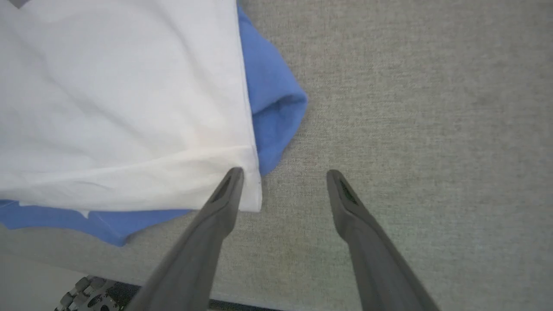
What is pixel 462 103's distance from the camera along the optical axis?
10.6 cm

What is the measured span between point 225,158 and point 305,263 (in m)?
0.075

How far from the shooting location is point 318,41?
123mm

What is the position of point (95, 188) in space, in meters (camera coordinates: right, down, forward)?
(-0.117, 0.022, 0.135)

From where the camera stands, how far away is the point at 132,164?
134 mm

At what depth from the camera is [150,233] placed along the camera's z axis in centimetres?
14.5

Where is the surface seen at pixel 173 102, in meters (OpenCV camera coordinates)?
(-0.062, -0.032, 0.128)

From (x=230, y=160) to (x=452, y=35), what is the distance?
0.441 feet

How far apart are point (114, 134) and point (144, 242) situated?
0.075 metres

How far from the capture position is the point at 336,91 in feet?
0.396

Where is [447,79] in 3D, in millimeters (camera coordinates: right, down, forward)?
(88, -39, 108)

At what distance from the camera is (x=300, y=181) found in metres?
0.124

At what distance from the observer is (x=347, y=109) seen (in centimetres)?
11.9

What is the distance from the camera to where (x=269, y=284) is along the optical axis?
4.97 inches

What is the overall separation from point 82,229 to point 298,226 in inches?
6.07

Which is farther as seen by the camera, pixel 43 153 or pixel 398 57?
pixel 43 153

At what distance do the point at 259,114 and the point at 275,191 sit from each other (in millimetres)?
46

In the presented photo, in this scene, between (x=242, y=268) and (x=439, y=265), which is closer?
(x=439, y=265)

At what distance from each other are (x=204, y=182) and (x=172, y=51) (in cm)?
8.0

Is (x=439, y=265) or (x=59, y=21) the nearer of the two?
(x=439, y=265)

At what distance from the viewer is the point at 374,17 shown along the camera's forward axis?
0.382ft
